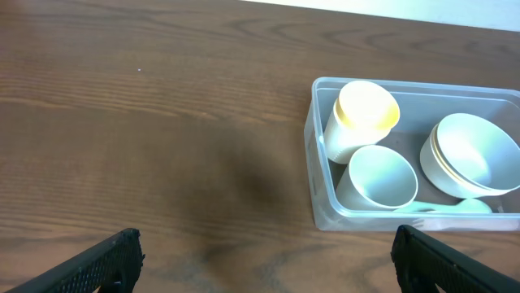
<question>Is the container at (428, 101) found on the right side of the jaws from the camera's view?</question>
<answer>yes</answer>
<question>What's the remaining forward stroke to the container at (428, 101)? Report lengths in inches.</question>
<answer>11.7</answer>
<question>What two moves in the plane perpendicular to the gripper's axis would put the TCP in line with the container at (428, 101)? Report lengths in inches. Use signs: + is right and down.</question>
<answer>(9.4, 1.4)</answer>
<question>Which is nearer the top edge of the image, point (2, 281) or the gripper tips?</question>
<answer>the gripper tips</answer>
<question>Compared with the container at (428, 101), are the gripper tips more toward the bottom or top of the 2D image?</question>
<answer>bottom</answer>
